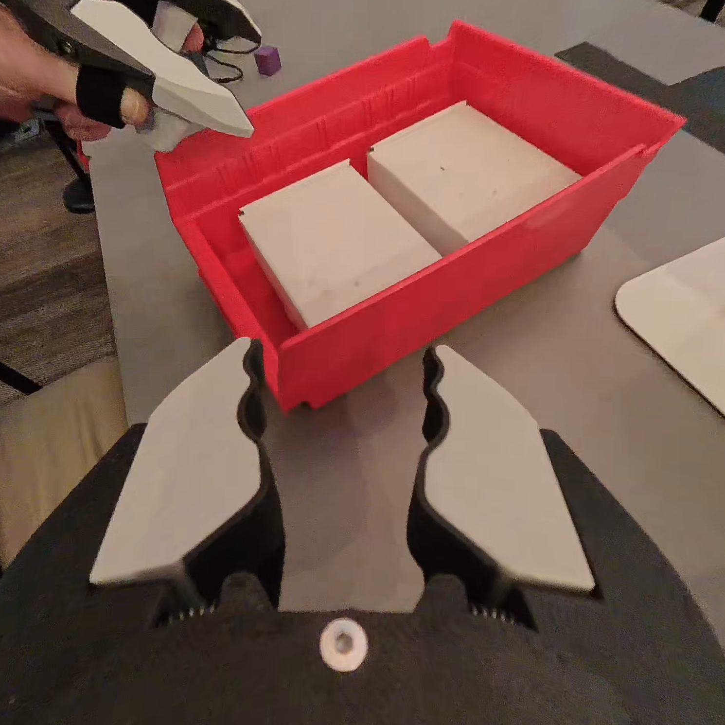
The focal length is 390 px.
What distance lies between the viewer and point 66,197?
1556 millimetres

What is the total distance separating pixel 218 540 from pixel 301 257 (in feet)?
0.815

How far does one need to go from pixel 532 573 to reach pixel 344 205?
11.67 inches

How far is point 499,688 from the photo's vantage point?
4.5cm

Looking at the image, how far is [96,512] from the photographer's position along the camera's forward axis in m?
0.066

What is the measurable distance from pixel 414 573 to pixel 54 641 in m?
0.207

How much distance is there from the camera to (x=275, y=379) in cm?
23.9

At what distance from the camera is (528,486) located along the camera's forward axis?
77 mm

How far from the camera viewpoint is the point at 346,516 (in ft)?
0.796

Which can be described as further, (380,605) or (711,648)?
(380,605)

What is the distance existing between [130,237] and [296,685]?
1.498 feet

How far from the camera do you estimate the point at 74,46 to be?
18.4 centimetres

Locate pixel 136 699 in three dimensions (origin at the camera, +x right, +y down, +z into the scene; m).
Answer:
(-0.026, 0.038, 0.042)

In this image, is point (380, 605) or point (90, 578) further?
point (380, 605)

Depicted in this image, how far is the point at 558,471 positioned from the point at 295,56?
0.711 metres

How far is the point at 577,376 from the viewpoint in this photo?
28.2cm

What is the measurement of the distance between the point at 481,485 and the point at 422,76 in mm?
391

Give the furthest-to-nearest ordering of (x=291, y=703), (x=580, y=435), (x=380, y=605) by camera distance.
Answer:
(x=580, y=435)
(x=380, y=605)
(x=291, y=703)

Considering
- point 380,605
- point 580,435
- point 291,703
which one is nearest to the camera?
point 291,703

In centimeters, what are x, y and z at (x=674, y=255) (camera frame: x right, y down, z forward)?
(24.9, -8.6, 33.2)

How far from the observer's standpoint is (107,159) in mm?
484

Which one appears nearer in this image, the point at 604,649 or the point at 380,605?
the point at 604,649

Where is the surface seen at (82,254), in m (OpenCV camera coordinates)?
(-1.049, -0.403, 1.424)
